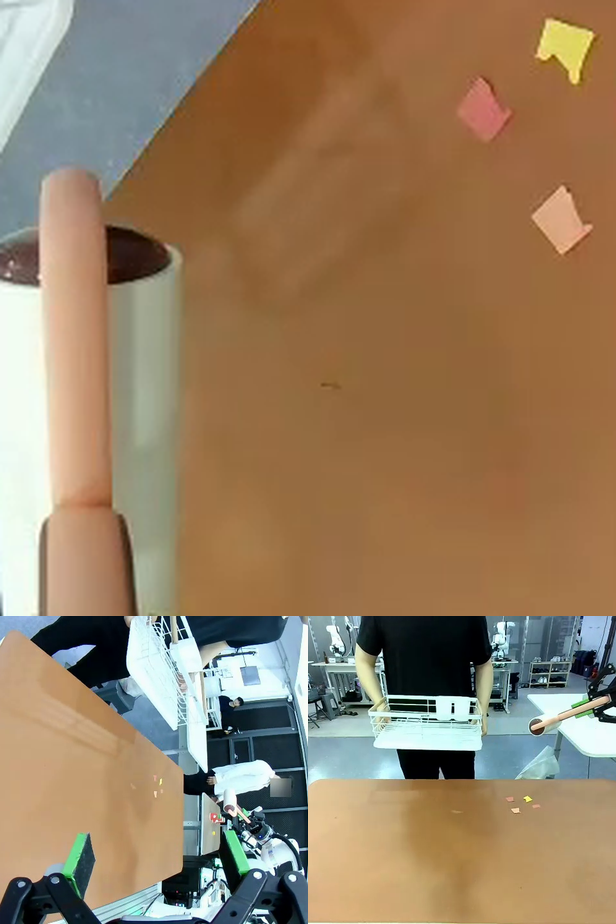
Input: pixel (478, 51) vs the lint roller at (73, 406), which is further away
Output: Pixel (478, 51)
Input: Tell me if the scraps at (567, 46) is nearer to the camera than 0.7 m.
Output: Yes
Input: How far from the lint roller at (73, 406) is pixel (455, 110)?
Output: 0.371 m
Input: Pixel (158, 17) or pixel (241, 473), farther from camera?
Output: Pixel (158, 17)
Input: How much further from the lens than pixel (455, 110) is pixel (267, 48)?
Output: 0.093 m
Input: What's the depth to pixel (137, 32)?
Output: 2.055 m
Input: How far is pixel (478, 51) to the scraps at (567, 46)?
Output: 0.054 m
